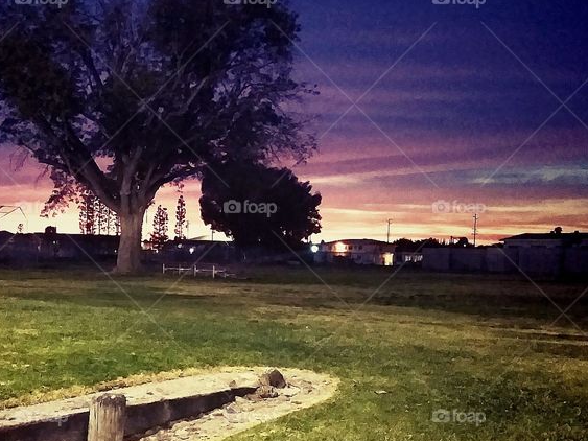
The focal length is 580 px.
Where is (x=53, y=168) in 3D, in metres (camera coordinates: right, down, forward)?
(-14.66, -3.18, 34.56)

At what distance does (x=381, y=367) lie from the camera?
10711 mm

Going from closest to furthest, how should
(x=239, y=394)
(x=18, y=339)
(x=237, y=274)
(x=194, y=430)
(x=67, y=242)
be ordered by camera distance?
1. (x=194, y=430)
2. (x=239, y=394)
3. (x=18, y=339)
4. (x=237, y=274)
5. (x=67, y=242)

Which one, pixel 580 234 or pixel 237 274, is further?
pixel 580 234

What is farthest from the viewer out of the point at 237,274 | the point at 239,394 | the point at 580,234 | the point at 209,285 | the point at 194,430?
the point at 580,234

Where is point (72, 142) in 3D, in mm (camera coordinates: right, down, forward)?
(-12525, -4411, 32261)

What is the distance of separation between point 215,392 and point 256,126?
2729 cm

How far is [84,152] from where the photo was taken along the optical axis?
108ft

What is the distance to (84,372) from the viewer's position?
8515 millimetres

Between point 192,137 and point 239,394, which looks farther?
point 192,137

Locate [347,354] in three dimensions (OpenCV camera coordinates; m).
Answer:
(1.06, 2.72, 11.79)

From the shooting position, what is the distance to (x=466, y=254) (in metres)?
55.0

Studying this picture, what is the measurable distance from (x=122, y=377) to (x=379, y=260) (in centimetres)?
7418

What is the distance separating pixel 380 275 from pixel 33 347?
36.0 meters

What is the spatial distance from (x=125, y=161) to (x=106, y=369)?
84.0 ft

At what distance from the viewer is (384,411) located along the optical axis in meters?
7.83

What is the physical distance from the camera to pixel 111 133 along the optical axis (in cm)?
3122

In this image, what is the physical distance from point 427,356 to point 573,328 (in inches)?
298

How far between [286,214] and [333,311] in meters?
56.8

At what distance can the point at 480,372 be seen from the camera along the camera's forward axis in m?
10.7

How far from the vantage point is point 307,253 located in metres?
72.9

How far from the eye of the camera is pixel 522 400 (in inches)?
352

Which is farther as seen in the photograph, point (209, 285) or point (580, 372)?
point (209, 285)
